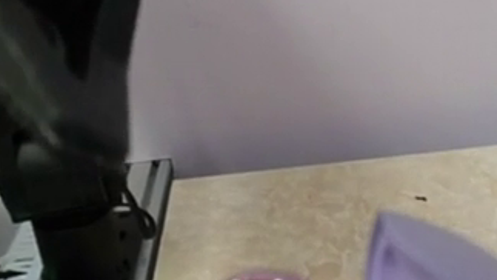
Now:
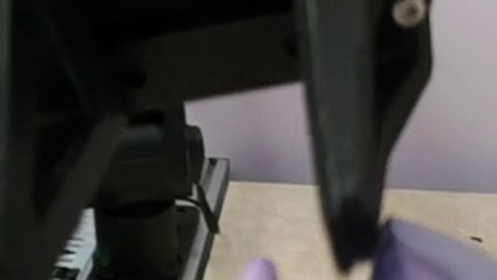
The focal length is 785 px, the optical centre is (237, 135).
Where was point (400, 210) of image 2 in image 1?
[345, 183]
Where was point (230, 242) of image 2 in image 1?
[177, 239]
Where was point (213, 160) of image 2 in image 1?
[155, 162]
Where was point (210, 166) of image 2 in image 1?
[152, 169]
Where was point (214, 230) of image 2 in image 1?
[154, 229]
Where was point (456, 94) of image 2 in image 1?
[383, 60]
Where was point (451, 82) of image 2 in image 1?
[376, 48]
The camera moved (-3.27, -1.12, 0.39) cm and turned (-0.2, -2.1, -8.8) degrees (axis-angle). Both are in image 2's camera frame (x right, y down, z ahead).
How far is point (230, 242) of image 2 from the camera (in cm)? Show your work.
In image 1: (177, 239)
Lens distortion: small
Corrected for the turn = (177, 239) rotated by (0.2, 2.1, 8.8) degrees = (191, 228)
Disparity in x = 191 - 230 = -39 px
Pixels from centre = 191 - 237 = -46 px
Depth = (focal length * move right - pixels from centre * move ahead) / disparity = (785 * (-3.27) - (-46) * 0.39) / (-39) = (-2566.95 - (-17.94)) / (-39) = -2549.01 / (-39) = 65.4 cm
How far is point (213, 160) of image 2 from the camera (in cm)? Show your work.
In image 1: (155, 162)
Lens distortion: small
Corrected for the turn = (155, 162) rotated by (0.2, 2.1, 8.8) degrees = (181, 149)
Disparity in x = 181 - 213 = -32 px
Pixels from centre = 181 - 237 = -56 px
Depth = (focal length * move right - pixels from centre * move ahead) / disparity = (785 * (-3.27) - (-56) * 0.39) / (-32) = (-2566.95 - (-21.84)) / (-32) = -2545.11 / (-32) = 79.5 cm
